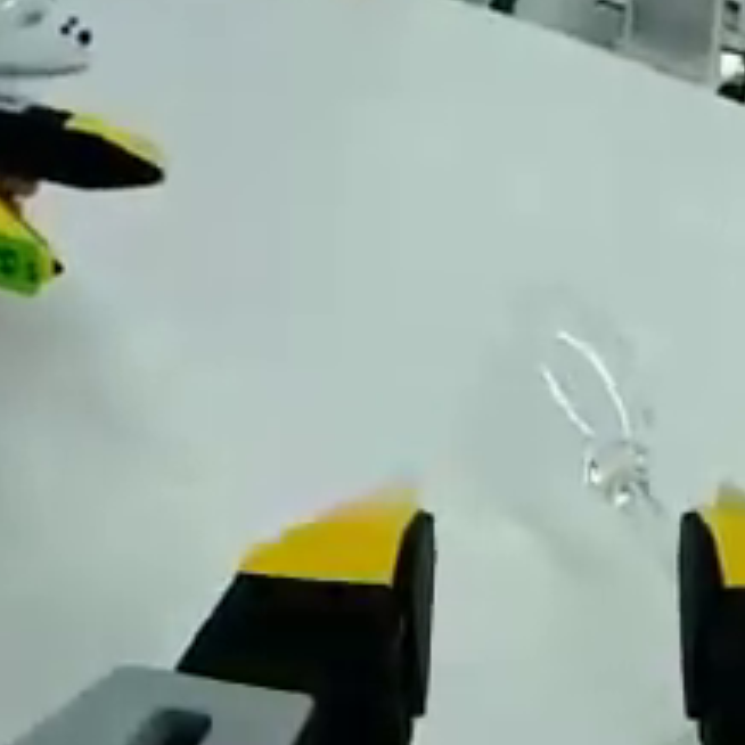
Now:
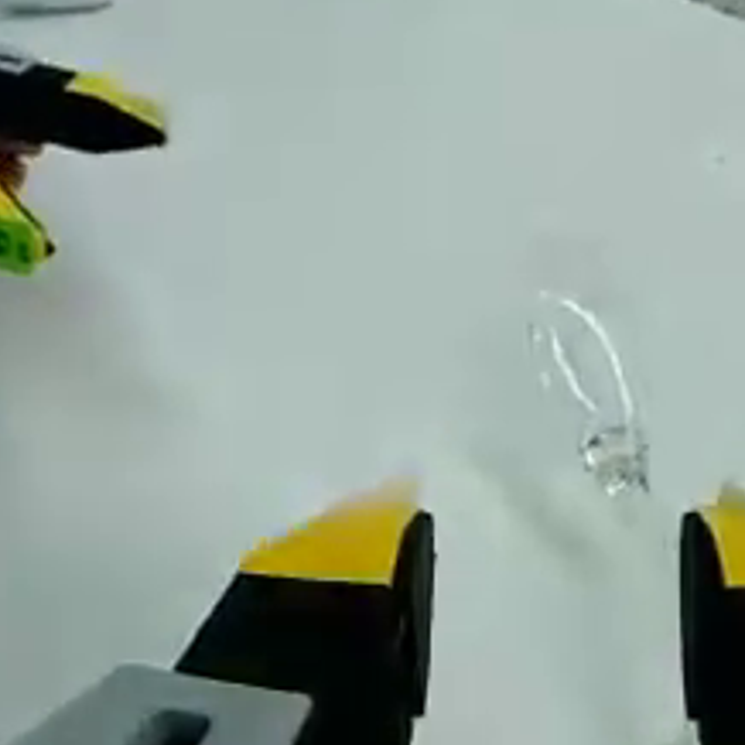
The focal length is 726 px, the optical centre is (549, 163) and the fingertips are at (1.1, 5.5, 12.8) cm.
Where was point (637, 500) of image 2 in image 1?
[641, 510]
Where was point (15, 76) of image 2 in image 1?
[12, 115]
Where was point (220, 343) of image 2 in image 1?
[215, 374]
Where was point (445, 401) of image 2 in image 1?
[444, 426]
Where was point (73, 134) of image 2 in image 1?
[70, 172]
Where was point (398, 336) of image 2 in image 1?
[391, 368]
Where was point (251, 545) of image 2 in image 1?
[249, 547]
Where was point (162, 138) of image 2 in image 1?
[159, 176]
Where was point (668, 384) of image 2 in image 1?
[664, 406]
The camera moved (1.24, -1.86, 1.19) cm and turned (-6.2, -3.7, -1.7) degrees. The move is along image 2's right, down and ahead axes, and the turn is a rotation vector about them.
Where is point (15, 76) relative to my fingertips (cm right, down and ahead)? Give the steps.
Same point in image 1: (12, 115)
Lens distortion: large, but it has little effect on this depth
Without the rotation = (12, 115) rotated by (6.2, 3.7, 1.7) degrees = (77, 24)
Parallax in x = 77 - 15 = 62 px
Pixels from centre = 77 - 549 = -472 px
Depth = (focal length * move right - pixels from centre * move ahead) / parallax = (726 * 1.24 - (-472) * 1.19) / 62 = (900.24 - (-561.68)) / 62 = 1461.92 / 62 = 23.6 cm
Right of the camera: about -21.8 cm
Down from the camera: about -3.6 cm
Offset = (right, down, depth) - fingertips = (-21.8, -3.6, 23.6) - (1.1, 5.5, 12.8) = (-22.9, -9.1, 10.8) cm
Between the fingers? no
